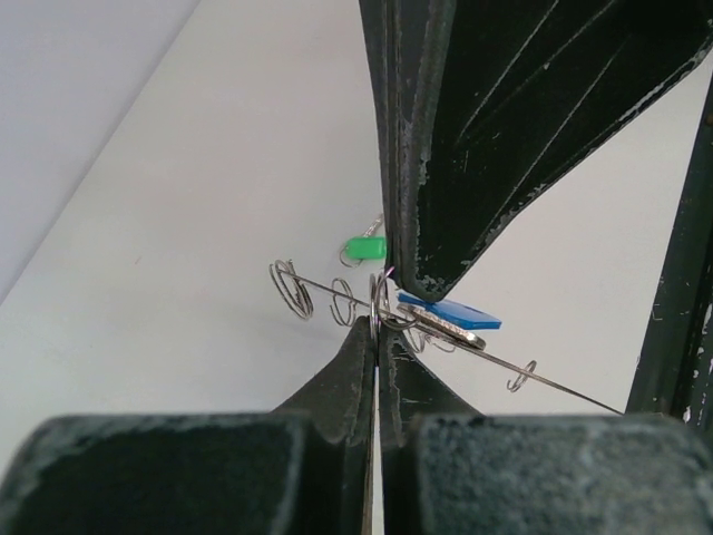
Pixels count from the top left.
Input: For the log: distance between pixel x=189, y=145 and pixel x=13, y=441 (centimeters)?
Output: approximately 38.9 cm
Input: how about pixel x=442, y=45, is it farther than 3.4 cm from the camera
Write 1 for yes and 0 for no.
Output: 1
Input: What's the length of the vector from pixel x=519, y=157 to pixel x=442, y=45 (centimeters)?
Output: approximately 3.3 cm
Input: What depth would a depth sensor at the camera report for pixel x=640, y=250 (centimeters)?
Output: approximately 37.8 cm
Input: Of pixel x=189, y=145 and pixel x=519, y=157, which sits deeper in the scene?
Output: pixel x=189, y=145
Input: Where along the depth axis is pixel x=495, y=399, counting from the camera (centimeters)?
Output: approximately 37.4 cm
